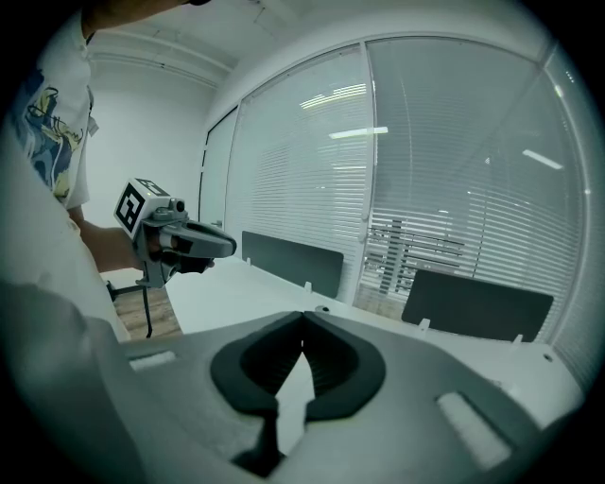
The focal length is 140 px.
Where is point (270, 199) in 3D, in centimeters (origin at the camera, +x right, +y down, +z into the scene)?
(-20.5, -25.6, 88.1)

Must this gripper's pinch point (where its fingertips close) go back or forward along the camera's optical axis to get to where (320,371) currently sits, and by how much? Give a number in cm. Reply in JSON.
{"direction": "back", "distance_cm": 2.8}

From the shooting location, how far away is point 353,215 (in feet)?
1.997

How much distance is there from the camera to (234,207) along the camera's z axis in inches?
44.41

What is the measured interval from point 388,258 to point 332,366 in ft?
1.906

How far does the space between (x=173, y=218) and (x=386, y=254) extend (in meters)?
0.662

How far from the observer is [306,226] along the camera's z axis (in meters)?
0.745

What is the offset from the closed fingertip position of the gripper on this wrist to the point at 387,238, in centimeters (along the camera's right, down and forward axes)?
(35.5, -5.8, 43.6)

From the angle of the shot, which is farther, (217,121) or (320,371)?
(217,121)

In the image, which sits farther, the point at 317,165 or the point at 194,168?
the point at 194,168

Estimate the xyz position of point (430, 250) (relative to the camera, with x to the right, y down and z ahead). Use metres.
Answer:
(0.497, 0.043, 0.447)

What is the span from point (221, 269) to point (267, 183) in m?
0.656

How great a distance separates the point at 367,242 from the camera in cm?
58.6

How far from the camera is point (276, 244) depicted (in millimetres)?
847

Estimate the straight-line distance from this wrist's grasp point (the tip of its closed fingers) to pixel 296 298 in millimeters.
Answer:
608

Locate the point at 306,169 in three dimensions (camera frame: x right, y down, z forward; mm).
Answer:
(20, -379, 723)

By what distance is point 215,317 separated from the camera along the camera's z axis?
471 millimetres

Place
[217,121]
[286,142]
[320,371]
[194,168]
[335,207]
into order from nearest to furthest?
1. [320,371]
2. [335,207]
3. [286,142]
4. [217,121]
5. [194,168]

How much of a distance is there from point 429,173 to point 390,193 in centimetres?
18.2

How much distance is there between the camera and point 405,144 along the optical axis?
461mm

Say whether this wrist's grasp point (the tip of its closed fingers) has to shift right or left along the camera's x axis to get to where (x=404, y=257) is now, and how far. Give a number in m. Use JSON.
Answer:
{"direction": "right", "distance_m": 0.415}

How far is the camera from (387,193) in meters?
0.533

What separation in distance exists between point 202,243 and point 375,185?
2.091 ft

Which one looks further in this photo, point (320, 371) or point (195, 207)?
point (195, 207)

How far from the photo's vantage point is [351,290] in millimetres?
626

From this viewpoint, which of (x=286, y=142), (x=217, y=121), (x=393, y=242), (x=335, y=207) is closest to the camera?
(x=393, y=242)

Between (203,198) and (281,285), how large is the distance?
1.641 metres
